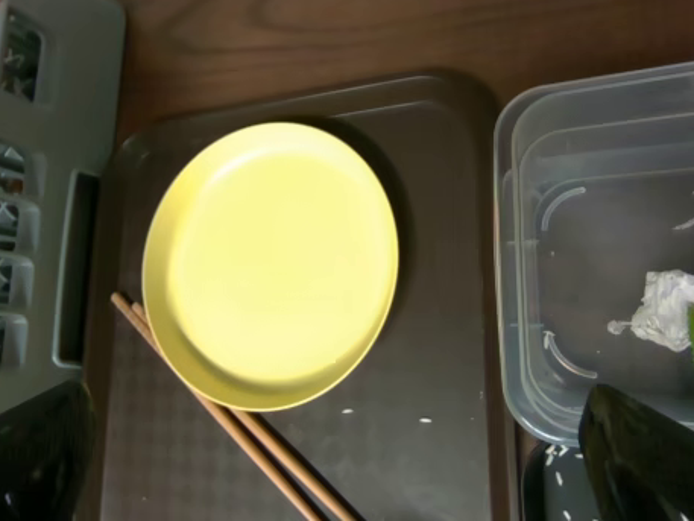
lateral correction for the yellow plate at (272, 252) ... 0.04 meters left
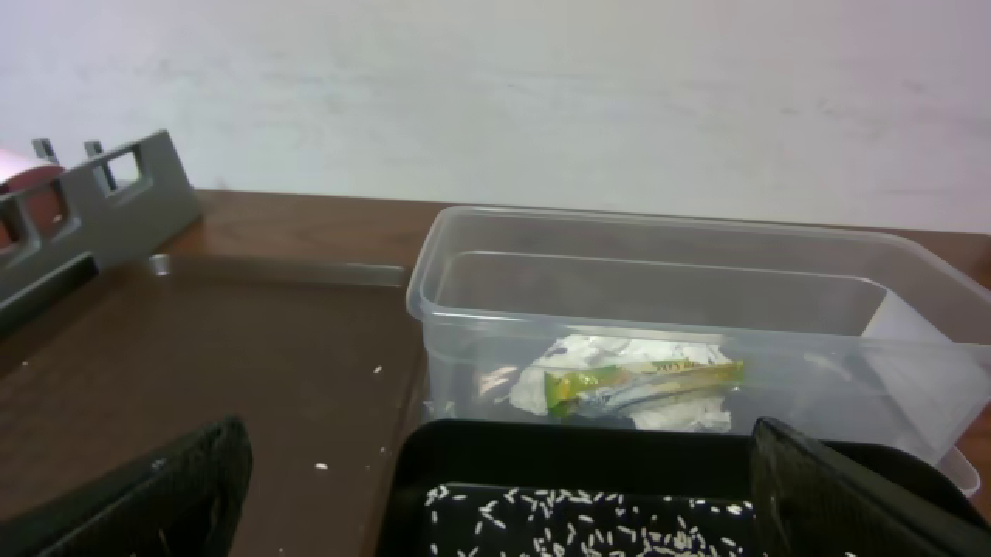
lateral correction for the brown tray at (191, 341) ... 0.23 meters left
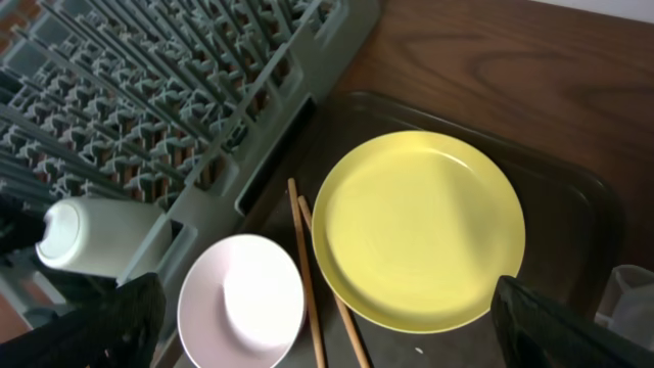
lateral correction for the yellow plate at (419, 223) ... 0.09 meters right
